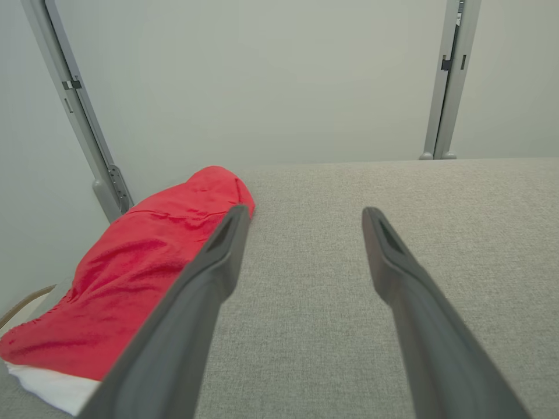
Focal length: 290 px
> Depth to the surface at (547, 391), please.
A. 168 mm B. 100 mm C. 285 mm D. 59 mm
A. 168 mm
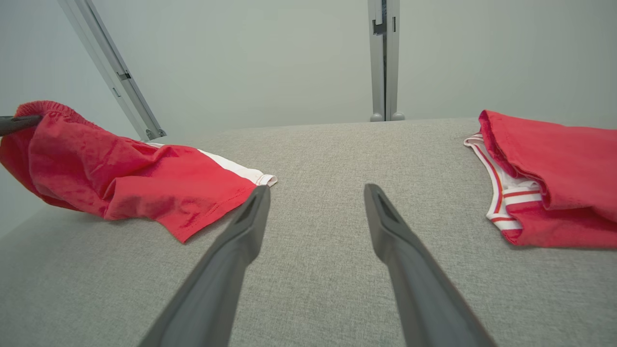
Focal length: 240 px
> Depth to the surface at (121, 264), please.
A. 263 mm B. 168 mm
A. 263 mm
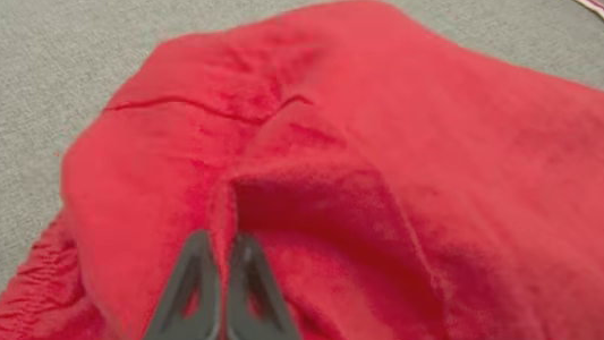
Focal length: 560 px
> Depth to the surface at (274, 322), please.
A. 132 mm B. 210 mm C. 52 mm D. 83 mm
D. 83 mm
